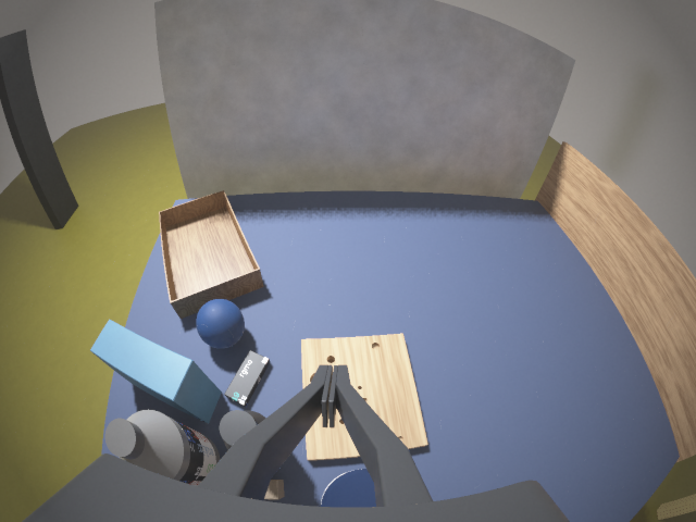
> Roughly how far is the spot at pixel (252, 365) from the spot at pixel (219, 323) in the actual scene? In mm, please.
~66 millimeters.
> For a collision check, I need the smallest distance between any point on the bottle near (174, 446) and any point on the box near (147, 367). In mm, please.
~15 millimeters.
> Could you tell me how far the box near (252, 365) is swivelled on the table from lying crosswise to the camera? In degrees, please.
~70 deg.
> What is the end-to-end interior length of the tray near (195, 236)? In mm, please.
~222 millimeters.
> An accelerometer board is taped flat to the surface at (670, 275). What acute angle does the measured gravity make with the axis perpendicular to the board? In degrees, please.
~90 deg.
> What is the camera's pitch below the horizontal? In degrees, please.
~47 deg.
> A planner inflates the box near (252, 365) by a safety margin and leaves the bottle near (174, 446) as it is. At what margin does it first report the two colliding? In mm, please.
~56 millimeters.
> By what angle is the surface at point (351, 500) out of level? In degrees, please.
~0 deg.
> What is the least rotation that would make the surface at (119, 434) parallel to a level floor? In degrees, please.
~0 deg.
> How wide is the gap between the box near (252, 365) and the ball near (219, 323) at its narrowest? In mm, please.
~18 millimeters.
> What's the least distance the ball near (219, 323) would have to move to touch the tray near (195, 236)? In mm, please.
~24 millimeters.
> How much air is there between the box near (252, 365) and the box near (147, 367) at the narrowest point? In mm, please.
~8 millimeters.
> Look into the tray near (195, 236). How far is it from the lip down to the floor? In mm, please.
~38 millimeters.
